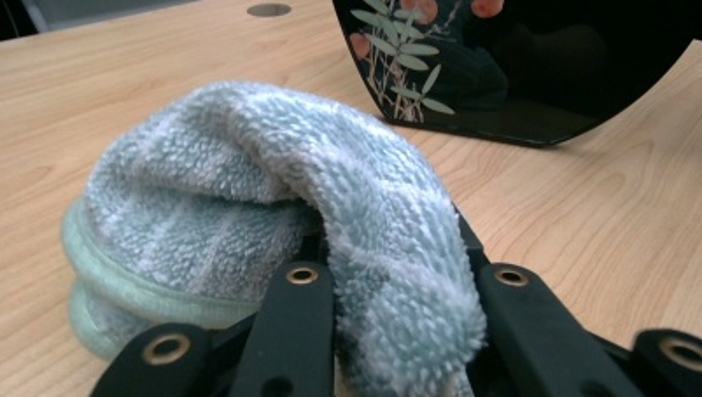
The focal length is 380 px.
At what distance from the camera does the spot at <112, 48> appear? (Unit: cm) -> Estimated at 33.5 centimeters.
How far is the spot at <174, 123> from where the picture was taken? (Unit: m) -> I'd estimate 0.088 meters.
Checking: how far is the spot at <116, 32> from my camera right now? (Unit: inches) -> 14.3 inches or so.
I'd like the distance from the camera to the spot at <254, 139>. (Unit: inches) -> 3.2 inches or so.
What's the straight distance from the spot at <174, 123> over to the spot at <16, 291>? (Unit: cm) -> Around 12.7 centimeters.
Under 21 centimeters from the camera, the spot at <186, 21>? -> No
